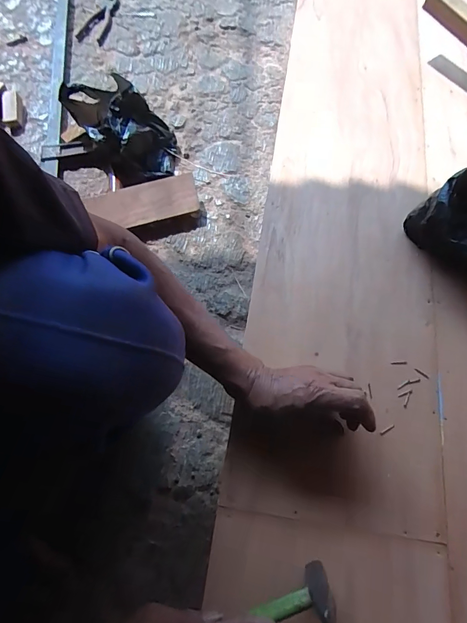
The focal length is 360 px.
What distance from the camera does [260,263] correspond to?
1.780 ft

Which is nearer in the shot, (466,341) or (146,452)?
(466,341)

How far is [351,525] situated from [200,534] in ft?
0.704

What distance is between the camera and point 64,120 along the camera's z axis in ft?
2.618

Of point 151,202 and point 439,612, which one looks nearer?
point 439,612

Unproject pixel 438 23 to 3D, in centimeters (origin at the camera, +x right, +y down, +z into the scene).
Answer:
(38.1, -53.3, 64.9)

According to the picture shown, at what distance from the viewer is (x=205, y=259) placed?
668mm

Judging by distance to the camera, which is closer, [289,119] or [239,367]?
[239,367]

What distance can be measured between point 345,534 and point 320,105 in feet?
2.173

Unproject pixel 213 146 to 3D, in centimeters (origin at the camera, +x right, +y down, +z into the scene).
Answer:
(-4.3, -35.4, 77.6)

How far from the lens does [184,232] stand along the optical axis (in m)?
0.691

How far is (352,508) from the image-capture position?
1.346 feet

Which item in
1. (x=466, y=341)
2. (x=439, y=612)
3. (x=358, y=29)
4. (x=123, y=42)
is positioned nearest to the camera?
(x=439, y=612)

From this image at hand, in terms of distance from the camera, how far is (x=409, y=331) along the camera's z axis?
490 millimetres

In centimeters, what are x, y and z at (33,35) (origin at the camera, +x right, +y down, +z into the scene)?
(-49.7, -68.6, 91.4)

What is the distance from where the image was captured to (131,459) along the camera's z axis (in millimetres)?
540

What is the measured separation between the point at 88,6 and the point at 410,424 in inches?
49.02

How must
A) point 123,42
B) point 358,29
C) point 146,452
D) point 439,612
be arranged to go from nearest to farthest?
point 439,612 → point 146,452 → point 358,29 → point 123,42

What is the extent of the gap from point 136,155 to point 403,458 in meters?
0.676

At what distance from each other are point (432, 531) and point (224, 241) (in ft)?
1.722

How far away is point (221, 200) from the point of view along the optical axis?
71.5cm

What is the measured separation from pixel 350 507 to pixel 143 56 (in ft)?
3.402

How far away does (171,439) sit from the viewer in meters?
0.553
